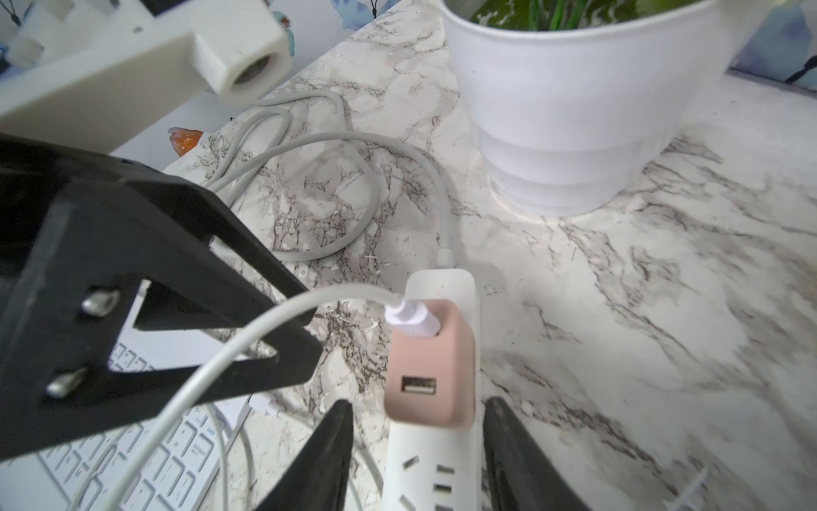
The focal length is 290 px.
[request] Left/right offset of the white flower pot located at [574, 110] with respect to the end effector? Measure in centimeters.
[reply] right by 6.2
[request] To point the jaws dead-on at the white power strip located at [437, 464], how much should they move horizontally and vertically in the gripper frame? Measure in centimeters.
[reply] right by 1.1; down by 4.2
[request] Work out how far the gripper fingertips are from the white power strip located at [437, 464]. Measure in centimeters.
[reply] 4.5
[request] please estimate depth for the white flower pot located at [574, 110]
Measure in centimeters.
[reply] 11.0
